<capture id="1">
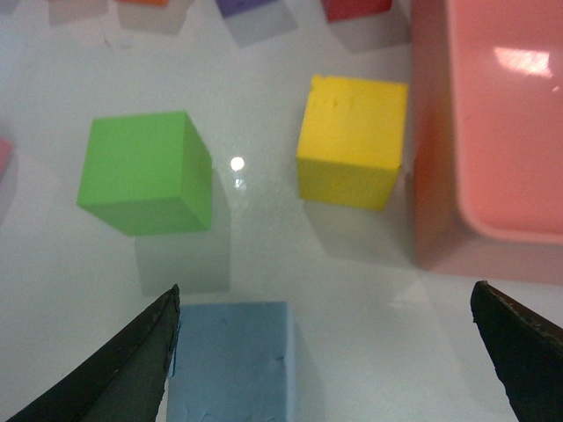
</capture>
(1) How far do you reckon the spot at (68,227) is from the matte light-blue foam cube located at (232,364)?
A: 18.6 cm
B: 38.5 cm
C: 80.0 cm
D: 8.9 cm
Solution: A
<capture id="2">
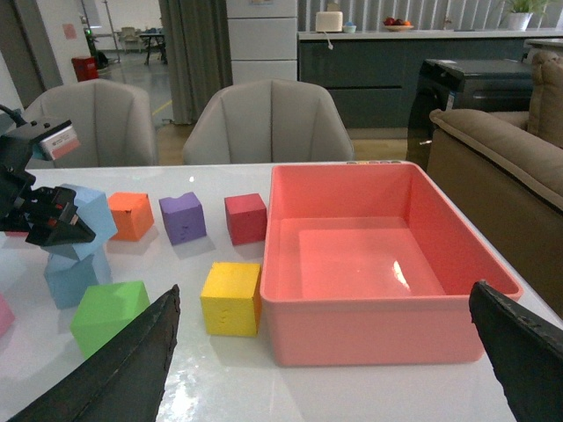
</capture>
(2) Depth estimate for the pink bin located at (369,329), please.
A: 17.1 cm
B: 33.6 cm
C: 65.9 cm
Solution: B
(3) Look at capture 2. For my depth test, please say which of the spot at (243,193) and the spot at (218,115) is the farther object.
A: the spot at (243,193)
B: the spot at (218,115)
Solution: B
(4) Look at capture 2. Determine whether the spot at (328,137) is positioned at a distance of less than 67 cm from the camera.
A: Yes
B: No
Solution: B
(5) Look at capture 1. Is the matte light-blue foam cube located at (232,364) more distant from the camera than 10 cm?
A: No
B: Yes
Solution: B
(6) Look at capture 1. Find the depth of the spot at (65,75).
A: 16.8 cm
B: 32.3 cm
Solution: B
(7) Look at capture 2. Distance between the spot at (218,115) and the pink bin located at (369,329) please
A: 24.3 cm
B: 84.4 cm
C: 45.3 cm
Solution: B
